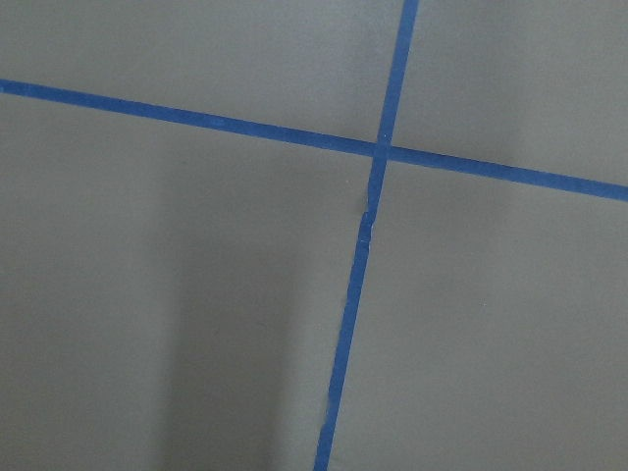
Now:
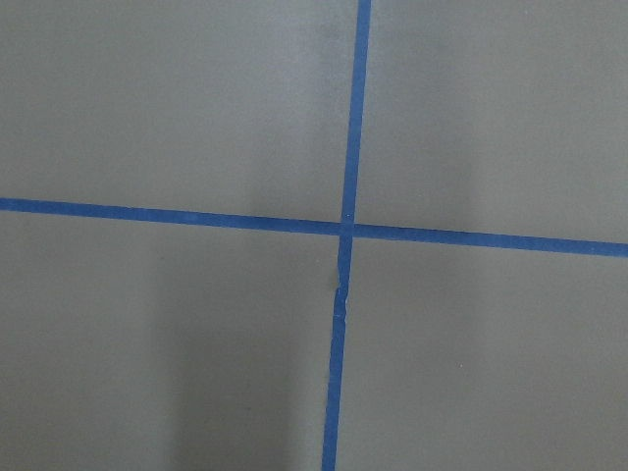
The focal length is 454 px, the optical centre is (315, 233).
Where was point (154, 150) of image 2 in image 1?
[183, 44]
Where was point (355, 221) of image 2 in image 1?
[392, 143]
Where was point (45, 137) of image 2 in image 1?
[67, 20]
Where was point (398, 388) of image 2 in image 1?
[416, 319]
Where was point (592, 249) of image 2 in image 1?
out of view
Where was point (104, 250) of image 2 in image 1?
[124, 148]
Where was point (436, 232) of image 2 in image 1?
[477, 163]
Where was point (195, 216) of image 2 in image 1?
[222, 121]
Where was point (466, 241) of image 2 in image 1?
[508, 176]
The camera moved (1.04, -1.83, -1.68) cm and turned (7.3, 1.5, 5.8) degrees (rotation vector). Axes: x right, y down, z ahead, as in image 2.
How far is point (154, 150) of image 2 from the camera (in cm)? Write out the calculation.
Match in image 1: (183, 44)
Lens distortion: small
Without the rotation = (183, 44) rotated by (-7.3, -1.5, -5.8) degrees = (161, 122)
Disparity in y = 122 - 150 = -28 px
Pixels from centre = 122 - 233 = -111 px
Depth = (focal length · move down - pixels from centre · move ahead) / disparity = (454 · (-1.83) - (-111) · (-1.68)) / (-28) = (-830.82 - 186.48) / (-28) = -1017.3 / (-28) = 36.3 cm
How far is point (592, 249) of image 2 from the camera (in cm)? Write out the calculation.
Match in image 1: out of view, so can't triangulate
Depth ≈ 33.7 cm
